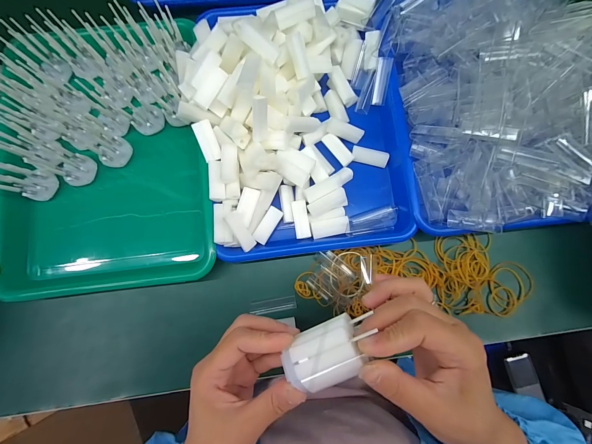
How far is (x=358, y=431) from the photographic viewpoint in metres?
0.273

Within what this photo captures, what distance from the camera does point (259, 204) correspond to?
0.320 m

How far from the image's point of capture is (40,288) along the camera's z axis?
0.326 m

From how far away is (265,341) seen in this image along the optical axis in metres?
0.203

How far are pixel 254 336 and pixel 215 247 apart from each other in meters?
0.135

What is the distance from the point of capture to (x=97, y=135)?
1.064ft

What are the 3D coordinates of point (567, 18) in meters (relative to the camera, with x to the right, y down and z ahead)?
(0.272, -0.204, 0.268)

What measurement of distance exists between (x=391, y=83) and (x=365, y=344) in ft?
1.022

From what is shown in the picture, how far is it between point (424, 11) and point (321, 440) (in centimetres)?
50.7

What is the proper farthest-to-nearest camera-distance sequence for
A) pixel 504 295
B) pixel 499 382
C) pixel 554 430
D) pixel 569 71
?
pixel 499 382 > pixel 504 295 > pixel 569 71 > pixel 554 430

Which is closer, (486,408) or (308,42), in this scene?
(486,408)

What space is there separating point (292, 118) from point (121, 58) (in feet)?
0.786

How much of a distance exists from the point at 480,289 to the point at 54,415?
632mm

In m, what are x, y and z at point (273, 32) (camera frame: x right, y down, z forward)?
(-0.026, -0.226, 0.327)

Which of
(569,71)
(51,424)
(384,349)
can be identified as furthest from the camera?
(51,424)

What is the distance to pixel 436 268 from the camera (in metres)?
0.331

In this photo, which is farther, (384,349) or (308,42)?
(308,42)

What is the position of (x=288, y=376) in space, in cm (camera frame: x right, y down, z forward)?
(-0.5, 10.9, 19.4)

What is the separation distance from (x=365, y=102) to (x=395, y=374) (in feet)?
1.019

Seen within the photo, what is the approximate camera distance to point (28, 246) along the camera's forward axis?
13.17 inches

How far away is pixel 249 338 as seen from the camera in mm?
205

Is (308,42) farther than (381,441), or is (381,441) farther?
(308,42)

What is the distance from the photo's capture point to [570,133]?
0.275 m
